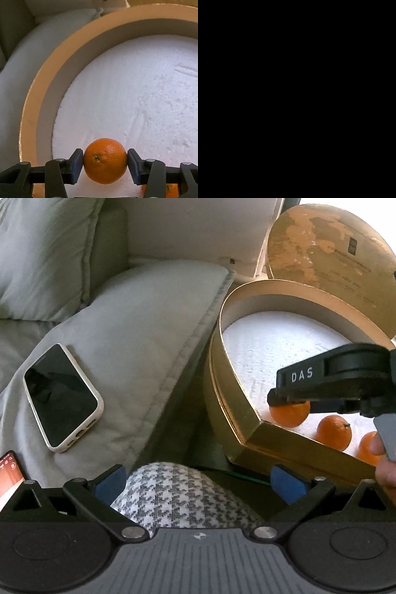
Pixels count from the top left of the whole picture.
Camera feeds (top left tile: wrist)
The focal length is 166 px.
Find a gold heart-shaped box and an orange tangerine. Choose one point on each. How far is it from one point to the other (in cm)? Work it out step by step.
Gold heart-shaped box: pixel (33, 109), depth ~ 18.0 cm
Orange tangerine: pixel (105, 161), depth ~ 12.2 cm
Difference across the image ~ 9.7 cm
Depth difference = 18.0 - 12.2 = 5.8 cm
Total distance = sqrt(difference across the image**2 + depth difference**2) = sqrt(9.7**2 + 5.8**2) = 11.3 cm
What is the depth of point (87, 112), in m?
0.226
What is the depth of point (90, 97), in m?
0.234
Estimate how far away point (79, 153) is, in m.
0.124
